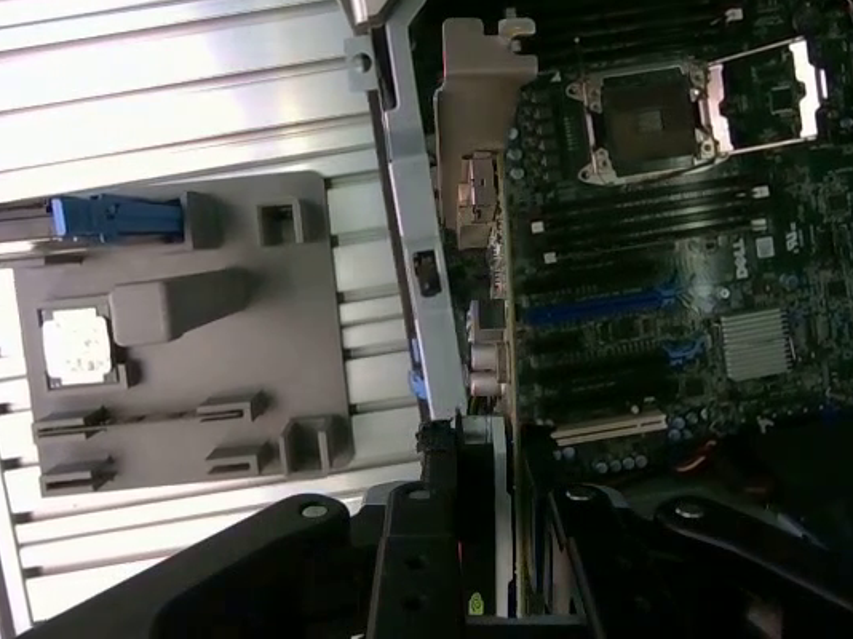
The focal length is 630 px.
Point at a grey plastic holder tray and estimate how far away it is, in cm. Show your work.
Pixel: (222, 382)
Edge pixels: (25, 351), (337, 319)
Apparent size = sqrt((337 - 25)**2 + (351 - 319)**2) = 314 px
Physical size ~ 21.5 cm
Distance from the camera = focal length * physical size / apparent size = 630 * 21.5 / 314 = 43.1 cm
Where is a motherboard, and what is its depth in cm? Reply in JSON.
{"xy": [684, 259], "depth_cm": 42.1}
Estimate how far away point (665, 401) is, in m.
0.427
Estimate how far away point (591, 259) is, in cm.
41.9
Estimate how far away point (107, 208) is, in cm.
30.3
